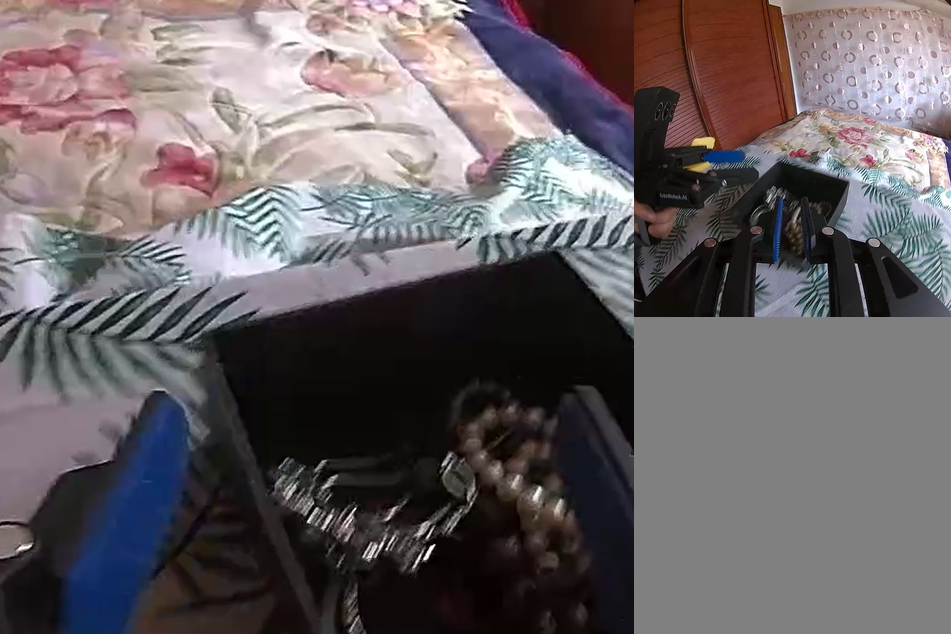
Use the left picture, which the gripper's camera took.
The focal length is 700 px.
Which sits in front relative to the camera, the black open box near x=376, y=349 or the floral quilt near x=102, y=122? The black open box, I think.
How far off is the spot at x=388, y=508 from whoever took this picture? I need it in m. Its depth is about 0.195 meters.
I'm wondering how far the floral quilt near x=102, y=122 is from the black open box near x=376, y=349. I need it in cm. Somewhere around 75.6 centimeters.
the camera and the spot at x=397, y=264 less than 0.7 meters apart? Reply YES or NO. YES
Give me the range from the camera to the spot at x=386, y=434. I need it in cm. Depth: 24.0 centimeters.
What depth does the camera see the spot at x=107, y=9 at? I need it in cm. About 111.2 centimeters from the camera.
